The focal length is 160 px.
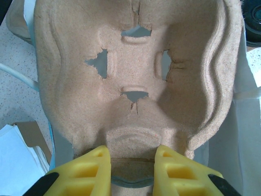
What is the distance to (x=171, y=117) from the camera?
0.100 m

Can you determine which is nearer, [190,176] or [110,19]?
[190,176]

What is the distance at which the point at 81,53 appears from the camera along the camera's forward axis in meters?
0.094

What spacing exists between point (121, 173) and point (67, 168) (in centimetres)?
3.1

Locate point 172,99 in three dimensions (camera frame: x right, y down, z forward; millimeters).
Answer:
(28, 1, 104)

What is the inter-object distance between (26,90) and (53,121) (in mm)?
381

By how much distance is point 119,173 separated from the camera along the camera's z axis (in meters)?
0.084

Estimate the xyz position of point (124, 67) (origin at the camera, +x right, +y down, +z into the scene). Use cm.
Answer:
(-0.4, -2.0, 10.7)

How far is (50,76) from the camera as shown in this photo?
0.272 ft

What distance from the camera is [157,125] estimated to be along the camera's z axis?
3.65 inches

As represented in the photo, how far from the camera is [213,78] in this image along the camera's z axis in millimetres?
81

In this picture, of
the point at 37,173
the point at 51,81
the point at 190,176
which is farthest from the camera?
the point at 37,173

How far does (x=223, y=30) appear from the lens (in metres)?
0.077

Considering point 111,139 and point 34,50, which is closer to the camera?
point 111,139

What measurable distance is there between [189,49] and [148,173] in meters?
0.071

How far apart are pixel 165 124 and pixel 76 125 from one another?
52mm

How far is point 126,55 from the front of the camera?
0.104m
